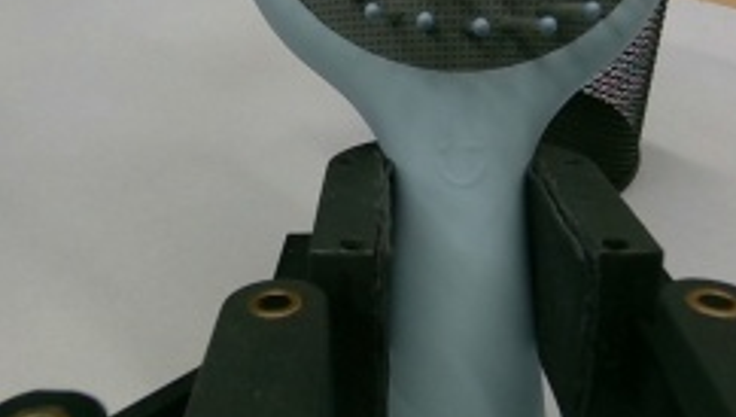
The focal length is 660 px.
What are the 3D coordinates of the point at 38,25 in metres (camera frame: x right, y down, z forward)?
(-0.205, -0.114, 0.411)

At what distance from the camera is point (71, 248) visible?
0.845ft

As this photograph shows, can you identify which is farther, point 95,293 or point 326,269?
point 95,293

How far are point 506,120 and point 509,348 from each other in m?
0.029

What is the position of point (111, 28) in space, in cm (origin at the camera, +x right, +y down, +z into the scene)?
(-15.5, -10.9, 39.9)

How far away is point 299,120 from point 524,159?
232mm

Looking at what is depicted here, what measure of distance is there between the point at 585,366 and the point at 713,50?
0.312m

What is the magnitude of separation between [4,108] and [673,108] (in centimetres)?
32.7

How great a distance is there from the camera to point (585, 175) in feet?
0.288

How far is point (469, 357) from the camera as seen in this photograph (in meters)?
0.080

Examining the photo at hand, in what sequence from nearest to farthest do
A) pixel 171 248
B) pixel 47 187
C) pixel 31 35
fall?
pixel 171 248
pixel 47 187
pixel 31 35

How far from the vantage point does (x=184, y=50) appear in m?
0.372

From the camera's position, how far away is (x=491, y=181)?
84mm

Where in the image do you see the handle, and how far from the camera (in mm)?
(460, 251), 81 mm

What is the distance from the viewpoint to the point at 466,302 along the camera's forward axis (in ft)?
0.265

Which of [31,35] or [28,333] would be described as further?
[31,35]

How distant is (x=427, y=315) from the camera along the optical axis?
80mm

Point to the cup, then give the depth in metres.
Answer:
(615,120), 0.230 metres

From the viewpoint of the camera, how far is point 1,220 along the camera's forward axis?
0.897ft
